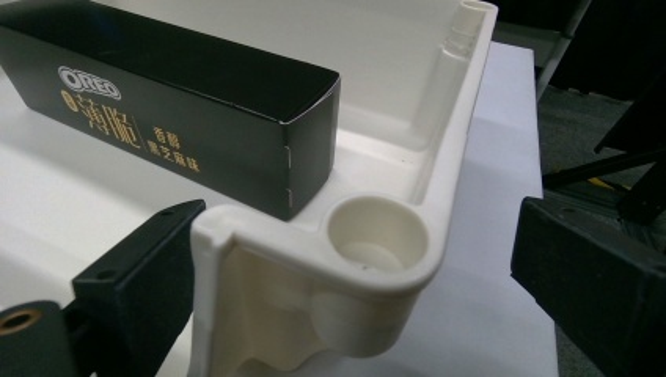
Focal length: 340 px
Seen from the camera, the spot at pixel column 545, row 225 lies at a depth of 3.1 inches.
The estimated distance from the spot at pixel column 545, row 225 to the spot at pixel column 90, row 187 is 7.4 inches.
Relative to the camera, the spot at pixel column 520, row 198 sits at a depth of 7.7 inches.
Seen from the camera, the spot at pixel column 90, row 187 lies at a depth of 6.5 inches.
The distance from the camera to the spot at pixel column 245, row 274 is 2.4 inches.
The distance from the camera to the spot at pixel column 608, row 109 exceeds that to the spot at pixel column 286, row 132 by 69.2 inches.
